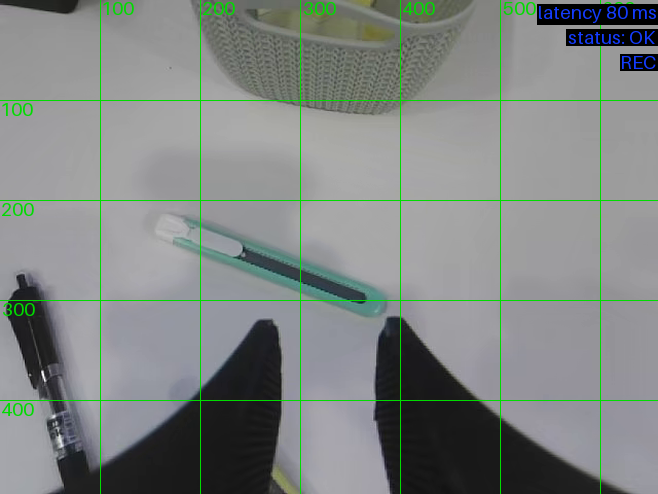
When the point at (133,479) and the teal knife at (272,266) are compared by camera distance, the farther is the teal knife at (272,266).
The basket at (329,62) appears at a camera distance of 25.5 centimeters.
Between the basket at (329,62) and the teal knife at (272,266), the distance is 10.9 centimeters.
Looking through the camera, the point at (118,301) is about 26.5 centimeters away.
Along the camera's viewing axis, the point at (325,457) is 24.3 centimeters out.
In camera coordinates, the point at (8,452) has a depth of 23.6 centimeters.
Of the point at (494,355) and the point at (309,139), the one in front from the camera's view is the point at (494,355).
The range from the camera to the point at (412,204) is 29.5 centimeters.
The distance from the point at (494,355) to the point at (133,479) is 23.4 centimeters.
